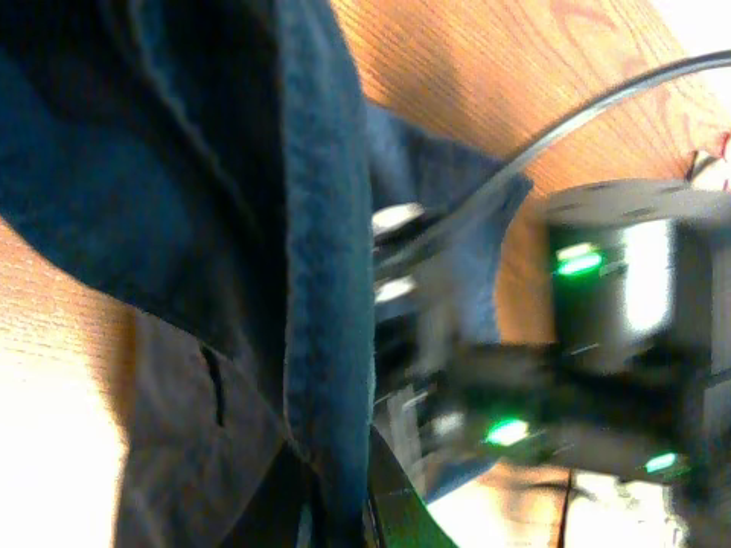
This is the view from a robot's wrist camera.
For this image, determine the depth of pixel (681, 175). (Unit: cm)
65.9 cm.
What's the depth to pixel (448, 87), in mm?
It's roughly 378 mm from the lens.
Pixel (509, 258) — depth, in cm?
Maybe 45.2 cm.
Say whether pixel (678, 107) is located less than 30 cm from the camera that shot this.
Nope.
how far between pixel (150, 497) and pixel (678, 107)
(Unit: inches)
roughly 27.6 in
